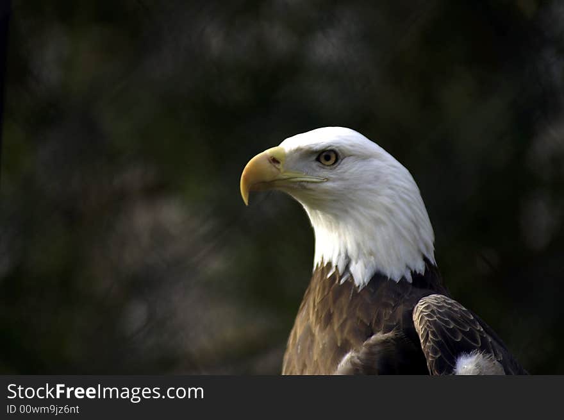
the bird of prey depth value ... 110.1 cm
